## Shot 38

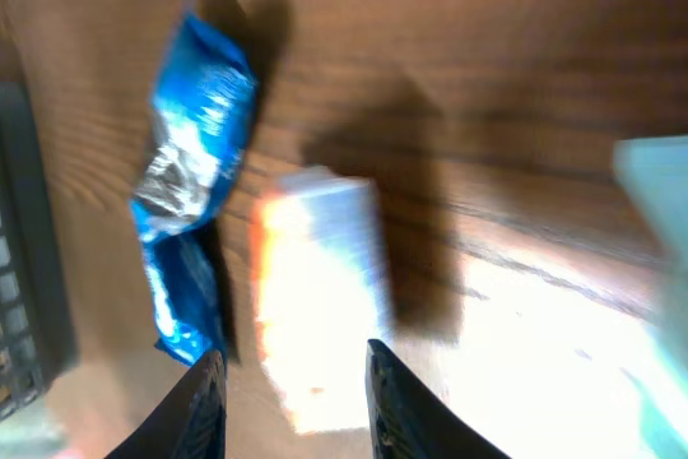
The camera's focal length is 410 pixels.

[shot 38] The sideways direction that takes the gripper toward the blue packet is left.
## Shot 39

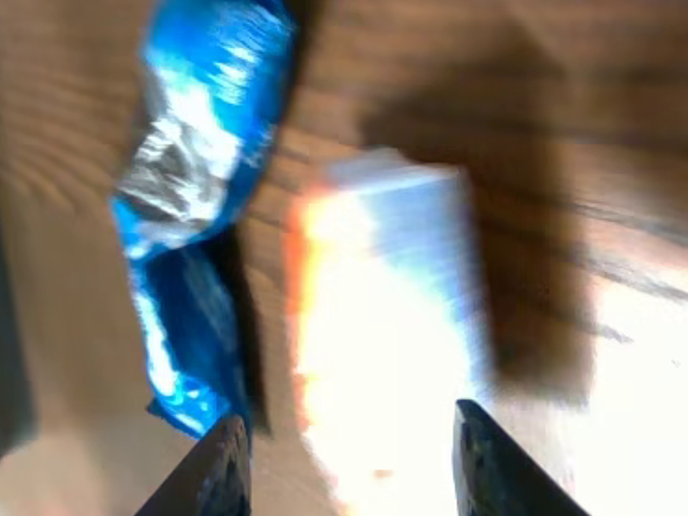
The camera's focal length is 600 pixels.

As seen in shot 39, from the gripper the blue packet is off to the left.
